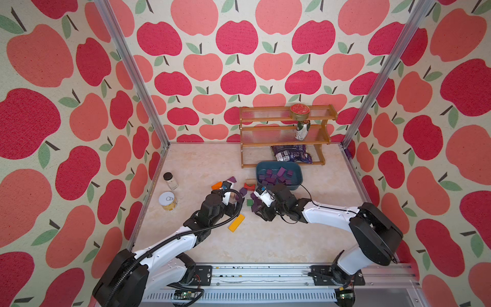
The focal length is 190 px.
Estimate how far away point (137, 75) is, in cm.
90.5
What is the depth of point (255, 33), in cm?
81.2
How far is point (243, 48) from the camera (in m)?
0.857
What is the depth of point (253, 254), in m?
0.810
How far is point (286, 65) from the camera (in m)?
0.914
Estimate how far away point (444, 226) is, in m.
0.637
